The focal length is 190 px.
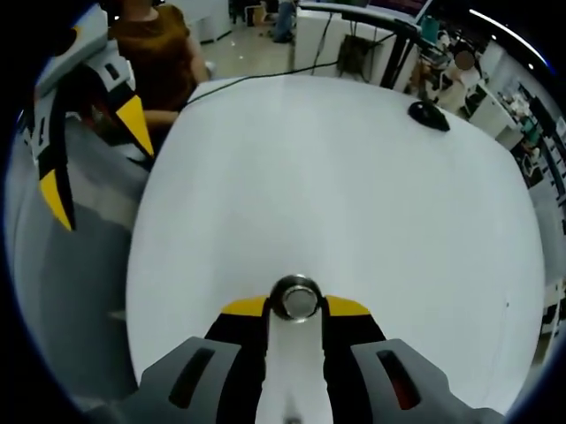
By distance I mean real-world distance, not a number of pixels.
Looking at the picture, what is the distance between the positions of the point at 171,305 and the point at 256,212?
13.0 cm

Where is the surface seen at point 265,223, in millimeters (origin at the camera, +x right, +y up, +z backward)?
(-23, -7, -178)

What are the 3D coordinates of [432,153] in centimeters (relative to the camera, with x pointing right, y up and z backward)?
(23.3, 10.3, -22.9)

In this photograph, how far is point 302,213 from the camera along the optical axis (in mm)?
183

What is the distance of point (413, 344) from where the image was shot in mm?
128

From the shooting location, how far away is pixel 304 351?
132 mm

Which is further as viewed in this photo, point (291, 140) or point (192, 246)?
point (291, 140)

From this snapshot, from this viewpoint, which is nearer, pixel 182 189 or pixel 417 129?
pixel 182 189

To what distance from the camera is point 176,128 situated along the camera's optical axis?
0.772 feet

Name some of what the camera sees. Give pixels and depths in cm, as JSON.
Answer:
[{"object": "washer", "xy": [296, 299], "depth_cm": 12.2}]

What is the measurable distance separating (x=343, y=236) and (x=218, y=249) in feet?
0.39

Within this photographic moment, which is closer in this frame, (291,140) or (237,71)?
(291,140)

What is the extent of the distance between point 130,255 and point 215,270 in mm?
119

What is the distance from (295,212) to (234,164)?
0.09 m

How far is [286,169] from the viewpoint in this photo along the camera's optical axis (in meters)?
0.20

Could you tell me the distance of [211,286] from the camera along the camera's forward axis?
6.02 inches

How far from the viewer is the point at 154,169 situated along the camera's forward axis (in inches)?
8.06

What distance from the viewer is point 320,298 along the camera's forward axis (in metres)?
0.13
